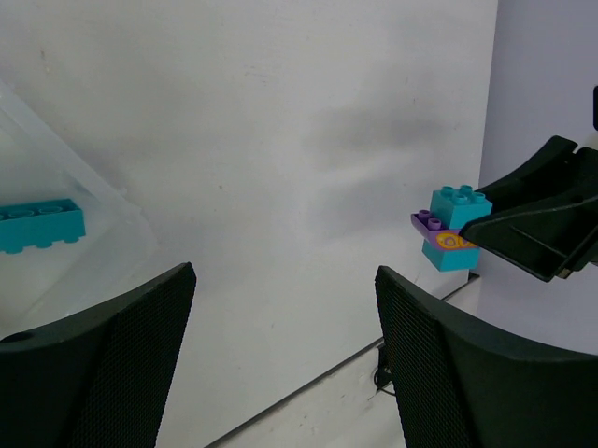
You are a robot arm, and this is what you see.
Which way is the turquoise brick at (x=453, y=205) from the fingertips, left or right, and how far? In cm, please. 11.7 cm to the right to line up with the turquoise brick at (x=453, y=205).
Along the gripper's forward direction, how far do the fingertips have left to the turquoise brick at (x=453, y=205)? In cm, please. It's 9.8 cm.
